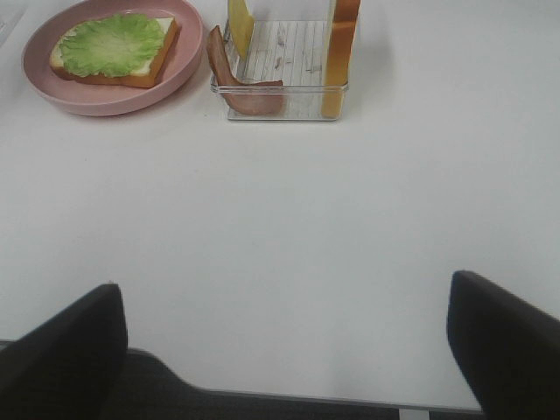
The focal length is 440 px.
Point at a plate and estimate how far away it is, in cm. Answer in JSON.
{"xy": [76, 98], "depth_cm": 47.7}
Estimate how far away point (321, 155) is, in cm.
41.8
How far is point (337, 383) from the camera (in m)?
0.30
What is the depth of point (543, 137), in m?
0.41
